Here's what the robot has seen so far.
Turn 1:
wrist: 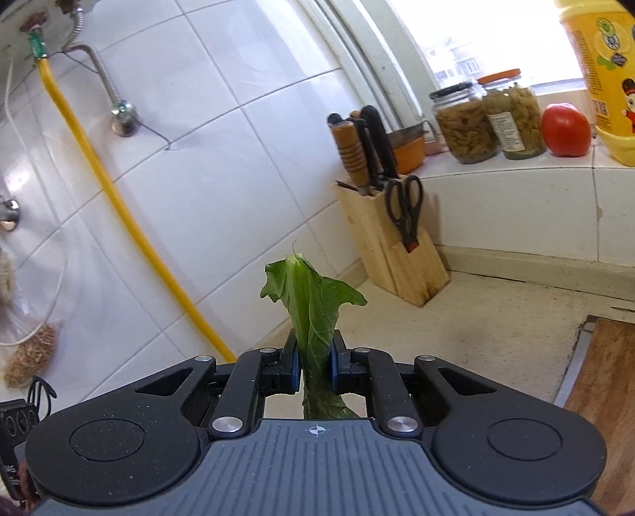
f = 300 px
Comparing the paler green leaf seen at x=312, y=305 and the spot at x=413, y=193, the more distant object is the spot at x=413, y=193.
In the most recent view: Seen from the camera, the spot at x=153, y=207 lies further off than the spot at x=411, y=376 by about 0.33 m.
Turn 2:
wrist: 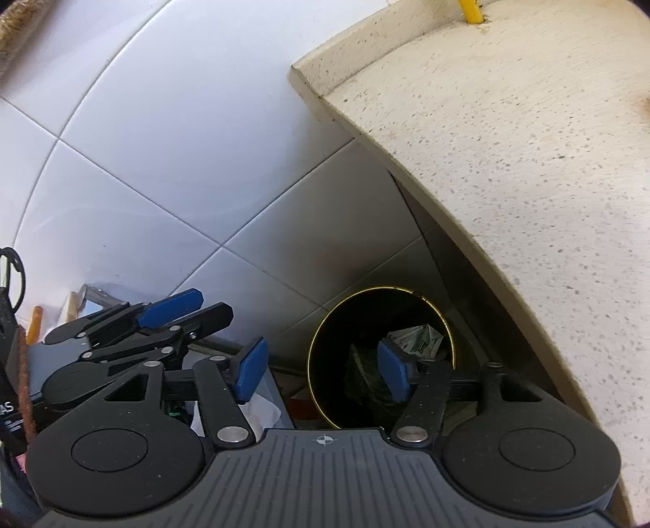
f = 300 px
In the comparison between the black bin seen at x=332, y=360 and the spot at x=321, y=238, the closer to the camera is the spot at x=321, y=238.
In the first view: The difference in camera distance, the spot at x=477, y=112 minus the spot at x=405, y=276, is -0.12 m.
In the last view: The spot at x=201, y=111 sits 0.24 m from the camera.
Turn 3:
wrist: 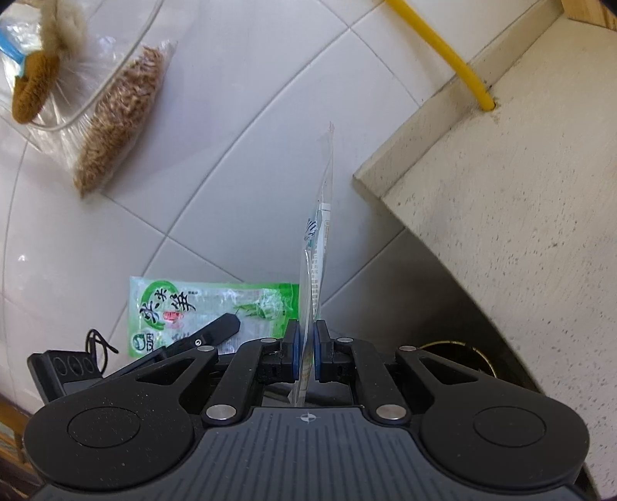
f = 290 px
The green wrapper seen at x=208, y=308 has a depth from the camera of 0.23 m.
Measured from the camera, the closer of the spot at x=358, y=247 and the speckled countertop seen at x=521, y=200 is the speckled countertop seen at x=521, y=200.
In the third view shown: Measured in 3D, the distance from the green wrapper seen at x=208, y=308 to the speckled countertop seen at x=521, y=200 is 0.28 m.
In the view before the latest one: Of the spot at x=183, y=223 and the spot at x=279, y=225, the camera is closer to the spot at x=183, y=223.
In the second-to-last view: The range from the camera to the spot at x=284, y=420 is 0.50 m.
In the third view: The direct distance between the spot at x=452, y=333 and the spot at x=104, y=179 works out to 0.68 m.
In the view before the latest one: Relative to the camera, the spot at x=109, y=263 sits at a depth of 0.32 m.
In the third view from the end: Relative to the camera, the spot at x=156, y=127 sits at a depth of 0.39 m.
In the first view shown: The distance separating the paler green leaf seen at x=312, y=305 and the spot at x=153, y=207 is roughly 0.41 m.
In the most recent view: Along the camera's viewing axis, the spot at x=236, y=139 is 0.29 m out.
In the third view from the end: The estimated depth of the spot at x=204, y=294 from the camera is 0.47 m.
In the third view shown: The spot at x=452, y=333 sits 0.57 m from the camera.
